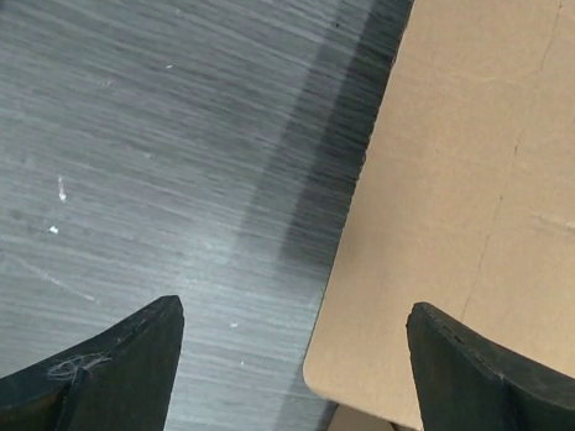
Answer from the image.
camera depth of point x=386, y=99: 0.17 meters.
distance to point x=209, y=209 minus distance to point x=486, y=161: 0.03 meters.
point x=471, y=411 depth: 0.09 meters.
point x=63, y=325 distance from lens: 0.21 meters.
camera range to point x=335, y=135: 0.20 meters.
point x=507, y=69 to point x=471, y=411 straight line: 0.13 meters.
